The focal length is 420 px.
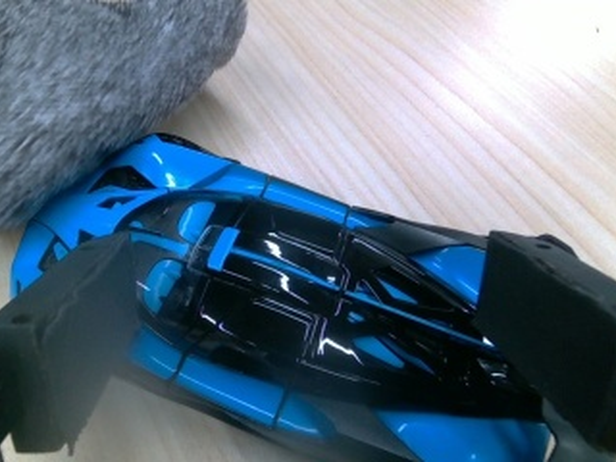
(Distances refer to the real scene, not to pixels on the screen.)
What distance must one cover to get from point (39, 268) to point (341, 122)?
12.0cm

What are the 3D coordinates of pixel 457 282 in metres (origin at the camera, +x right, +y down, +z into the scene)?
(0.034, 0.012, 0.100)

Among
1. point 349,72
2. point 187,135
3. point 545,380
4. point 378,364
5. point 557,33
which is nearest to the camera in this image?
point 545,380

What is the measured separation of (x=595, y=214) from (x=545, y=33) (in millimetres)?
106

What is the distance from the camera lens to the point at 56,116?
0.371 ft

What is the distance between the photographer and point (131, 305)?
8.0 centimetres

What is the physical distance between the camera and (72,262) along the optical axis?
0.07 m

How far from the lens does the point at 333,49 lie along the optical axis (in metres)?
0.19

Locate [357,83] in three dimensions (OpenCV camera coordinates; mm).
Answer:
(21, -63, 182)

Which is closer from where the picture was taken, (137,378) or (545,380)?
(545,380)

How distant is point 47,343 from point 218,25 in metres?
0.12

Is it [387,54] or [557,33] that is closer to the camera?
[387,54]

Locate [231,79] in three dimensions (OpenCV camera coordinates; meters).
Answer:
(-0.032, -0.064, 0.175)

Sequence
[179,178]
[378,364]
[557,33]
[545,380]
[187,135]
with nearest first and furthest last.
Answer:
1. [545,380]
2. [378,364]
3. [179,178]
4. [187,135]
5. [557,33]

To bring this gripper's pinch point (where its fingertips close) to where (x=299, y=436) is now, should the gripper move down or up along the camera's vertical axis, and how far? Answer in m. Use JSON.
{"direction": "down", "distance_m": 0.038}

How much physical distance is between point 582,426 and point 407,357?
0.03m

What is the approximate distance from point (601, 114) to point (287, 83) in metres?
0.13

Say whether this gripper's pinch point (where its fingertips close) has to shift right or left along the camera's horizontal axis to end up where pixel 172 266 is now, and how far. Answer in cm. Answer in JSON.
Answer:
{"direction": "left", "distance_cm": 3.3}

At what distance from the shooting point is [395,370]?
0.09 meters

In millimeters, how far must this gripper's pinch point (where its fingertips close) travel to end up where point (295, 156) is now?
57

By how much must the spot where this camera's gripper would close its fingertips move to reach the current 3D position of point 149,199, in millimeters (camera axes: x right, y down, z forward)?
(-43, -15, 1)

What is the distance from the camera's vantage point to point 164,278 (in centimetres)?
10.2

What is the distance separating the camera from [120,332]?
76mm

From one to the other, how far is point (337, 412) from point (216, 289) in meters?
0.04

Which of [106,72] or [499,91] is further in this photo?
[499,91]

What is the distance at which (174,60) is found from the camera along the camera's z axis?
13.2cm

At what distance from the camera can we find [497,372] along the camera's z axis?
87 mm
